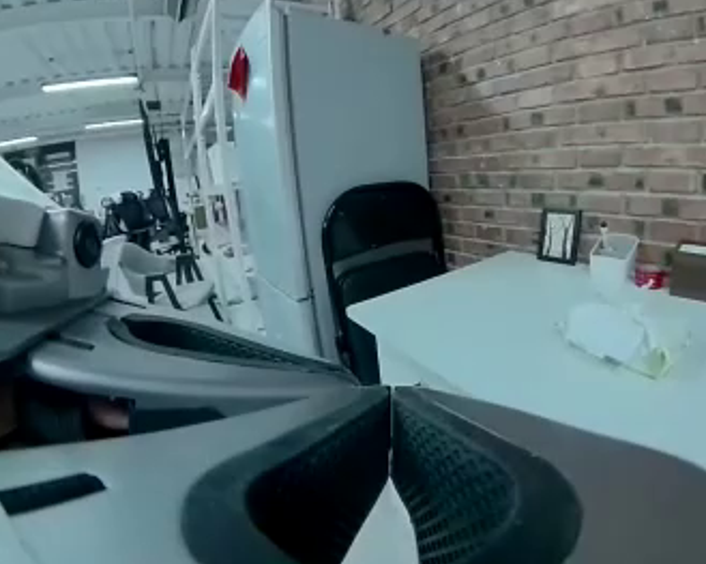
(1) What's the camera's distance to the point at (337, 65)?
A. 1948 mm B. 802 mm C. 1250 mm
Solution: B. 802 mm
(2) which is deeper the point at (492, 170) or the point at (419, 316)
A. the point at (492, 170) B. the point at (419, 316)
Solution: A. the point at (492, 170)
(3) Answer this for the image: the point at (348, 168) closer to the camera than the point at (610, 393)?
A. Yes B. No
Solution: B. No
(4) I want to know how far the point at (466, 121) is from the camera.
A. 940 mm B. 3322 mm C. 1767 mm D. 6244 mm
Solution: A. 940 mm
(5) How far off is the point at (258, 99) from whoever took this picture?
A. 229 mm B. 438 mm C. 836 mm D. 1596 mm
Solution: C. 836 mm
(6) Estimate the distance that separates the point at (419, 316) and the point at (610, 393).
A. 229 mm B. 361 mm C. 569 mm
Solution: B. 361 mm
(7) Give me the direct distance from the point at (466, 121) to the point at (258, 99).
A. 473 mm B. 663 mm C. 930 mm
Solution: B. 663 mm
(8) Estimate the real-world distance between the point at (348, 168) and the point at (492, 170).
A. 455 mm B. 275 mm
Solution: A. 455 mm
